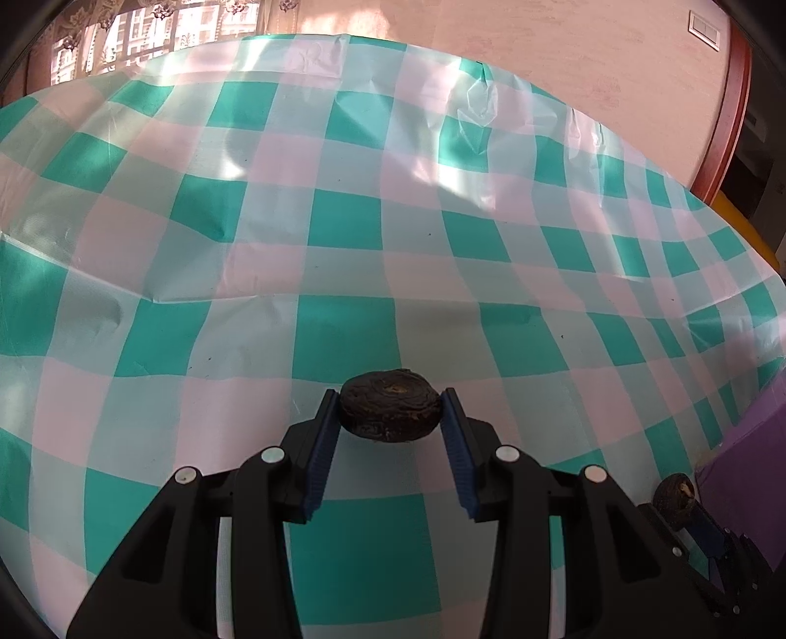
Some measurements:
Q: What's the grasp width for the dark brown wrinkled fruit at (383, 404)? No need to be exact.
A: 4 cm
